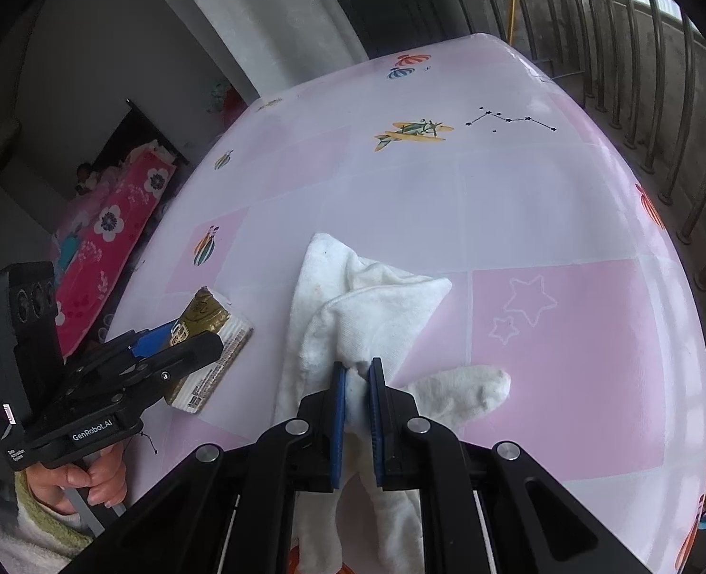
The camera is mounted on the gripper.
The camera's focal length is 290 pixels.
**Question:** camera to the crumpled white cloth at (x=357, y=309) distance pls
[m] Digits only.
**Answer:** 0.117

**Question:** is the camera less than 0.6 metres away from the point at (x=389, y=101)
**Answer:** Yes

